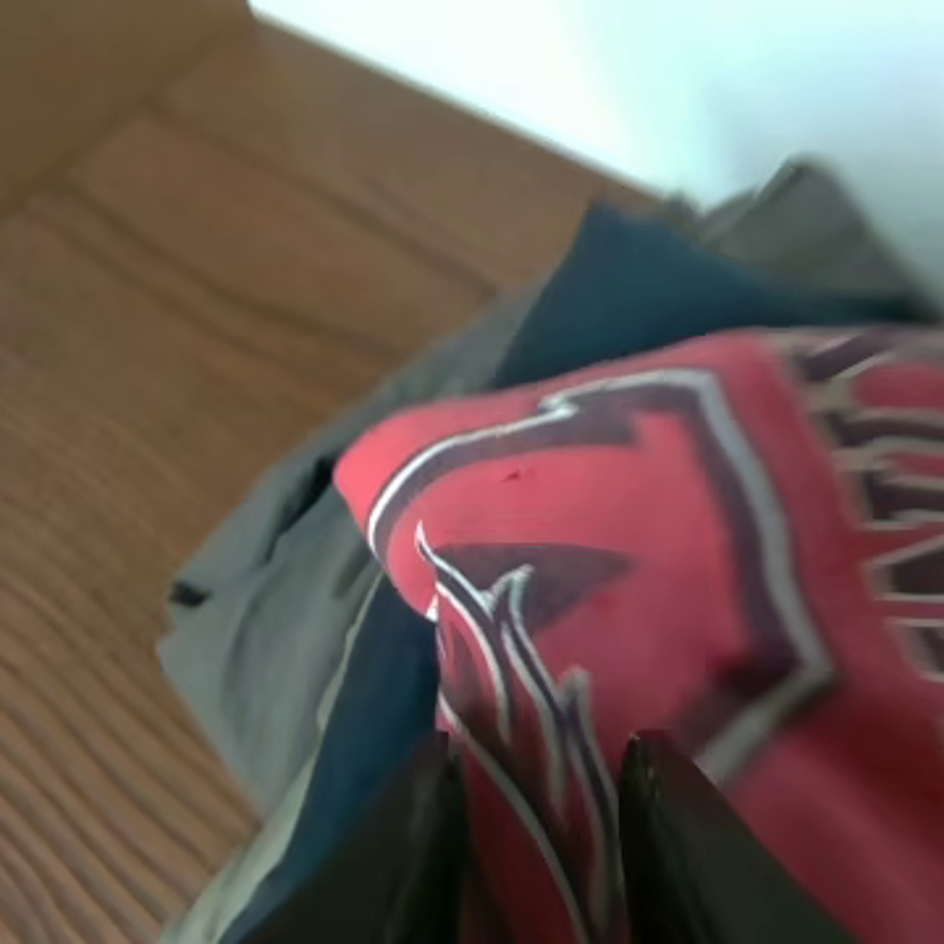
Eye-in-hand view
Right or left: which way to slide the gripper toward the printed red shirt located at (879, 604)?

Going by the photo, right.

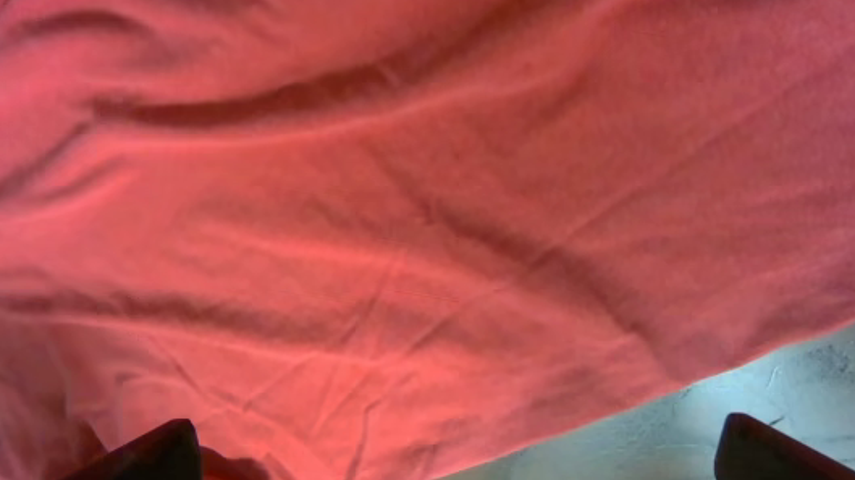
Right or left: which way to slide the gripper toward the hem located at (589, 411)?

Going by the photo, right.

